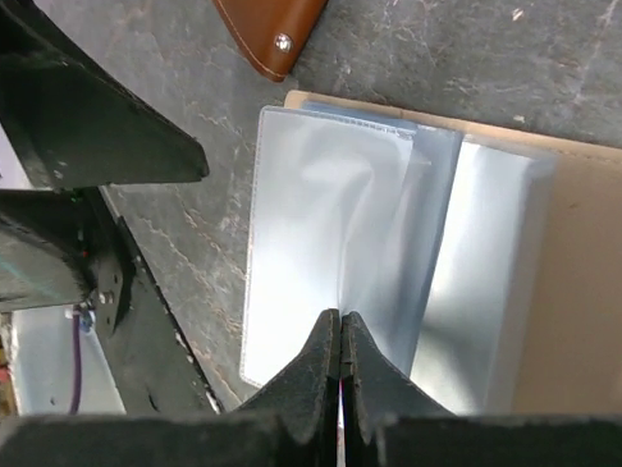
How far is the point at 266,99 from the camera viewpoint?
0.715 feet

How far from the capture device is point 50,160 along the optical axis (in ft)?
0.638

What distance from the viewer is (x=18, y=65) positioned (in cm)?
17.7

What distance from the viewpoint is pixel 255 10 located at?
0.194 m

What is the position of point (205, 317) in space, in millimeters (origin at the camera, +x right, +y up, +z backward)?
(-57, -46, -273)

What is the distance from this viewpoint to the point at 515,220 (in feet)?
0.375

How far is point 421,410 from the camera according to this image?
0.077m

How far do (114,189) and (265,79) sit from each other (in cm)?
21.4

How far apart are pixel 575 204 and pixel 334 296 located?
0.242 ft

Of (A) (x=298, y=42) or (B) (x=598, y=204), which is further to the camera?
(A) (x=298, y=42)

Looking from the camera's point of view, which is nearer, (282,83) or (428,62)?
(428,62)

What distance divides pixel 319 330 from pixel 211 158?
0.158m

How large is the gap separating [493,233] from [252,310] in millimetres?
91

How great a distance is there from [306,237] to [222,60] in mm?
127

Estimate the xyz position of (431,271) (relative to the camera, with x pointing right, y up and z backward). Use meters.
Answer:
(0.033, -0.011, -0.136)

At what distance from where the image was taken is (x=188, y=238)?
285mm

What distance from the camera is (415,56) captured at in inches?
5.98

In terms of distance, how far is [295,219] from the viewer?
0.164 m

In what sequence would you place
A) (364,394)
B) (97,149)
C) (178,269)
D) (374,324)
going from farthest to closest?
(178,269)
(97,149)
(374,324)
(364,394)

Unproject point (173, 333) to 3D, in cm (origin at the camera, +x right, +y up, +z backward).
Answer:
(-8.3, -6.1, -30.7)

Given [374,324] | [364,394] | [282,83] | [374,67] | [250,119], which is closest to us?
[364,394]

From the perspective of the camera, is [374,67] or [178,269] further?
[178,269]

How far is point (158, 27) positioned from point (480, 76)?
235 mm
